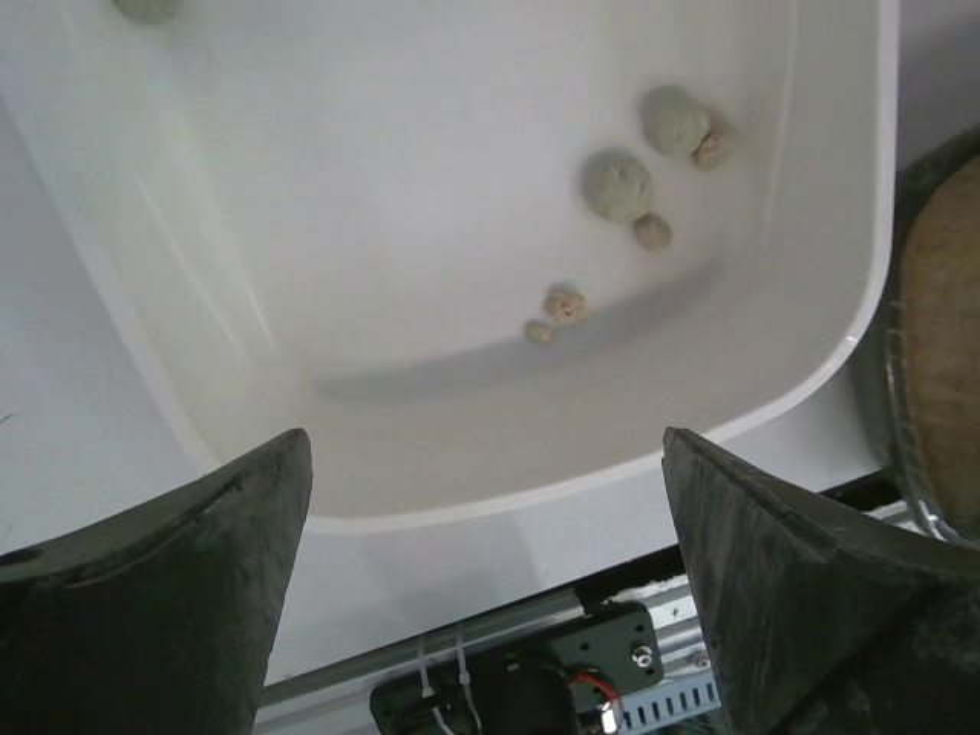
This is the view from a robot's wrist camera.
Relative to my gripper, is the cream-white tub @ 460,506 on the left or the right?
Left!

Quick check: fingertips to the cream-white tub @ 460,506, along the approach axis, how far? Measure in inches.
That'd be 1.7 in.

